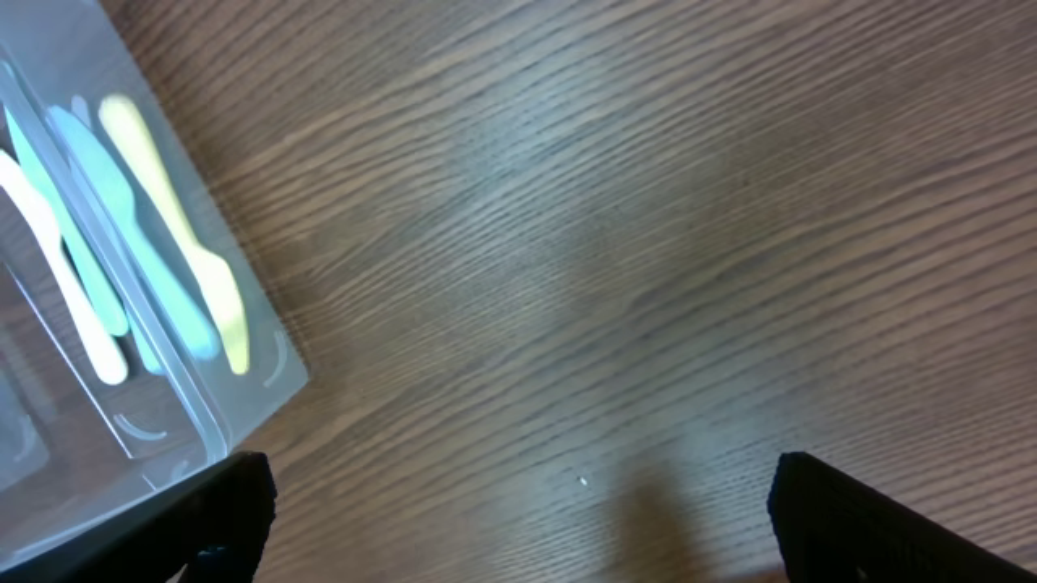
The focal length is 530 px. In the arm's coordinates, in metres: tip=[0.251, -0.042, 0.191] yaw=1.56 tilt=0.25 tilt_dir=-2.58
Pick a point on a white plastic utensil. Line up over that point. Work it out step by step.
White plastic utensil: pixel (106, 357)
Spot straight below the gripper: (566, 275)
Error right in the picture ~ -0.298 m
Error up in the picture ~ -0.062 m
Picture right, in the arm's axes = (cos(yaw), sin(yaw)) = (cos(1.56), sin(1.56)) = (0.011, 1.000)
Picture up, in the arm's axes = (-sin(yaw), cos(yaw)) = (-1.000, 0.011)
Move = error right * picture right + error up * picture up = -0.298 * (0.011, 1.000) + (-0.062) * (-1.000, 0.011) = (0.059, -0.299) m
Target = tip + move = (0.251, -0.042) + (0.059, -0.299) = (0.310, -0.341) m
Distance to move = sqrt(0.059**2 + (-0.299)**2) = 0.305 m
Lined up to begin with (within 0.02 m)? 0.305 >= 0.02, so no
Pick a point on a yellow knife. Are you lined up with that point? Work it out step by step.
Yellow knife: pixel (123, 123)
Spot straight below the gripper: (566, 275)
Error right in the picture ~ -0.254 m
Error up in the picture ~ 0.083 m
Picture right, in the arm's axes = (cos(yaw), sin(yaw)) = (cos(1.56), sin(1.56)) = (0.011, 1.000)
Picture up, in the arm's axes = (-sin(yaw), cos(yaw)) = (-1.000, 0.011)
Move = error right * picture right + error up * picture up = -0.254 * (0.011, 1.000) + 0.083 * (-1.000, 0.011) = (-0.086, -0.253) m
Target = tip + move = (0.251, -0.042) + (-0.086, -0.253) = (0.165, -0.295) m
Distance to move = sqrt((-0.086)**2 + (-0.253)**2) = 0.267 m
Lined up (within 0.02 m)? 0.267 >= 0.02, so no
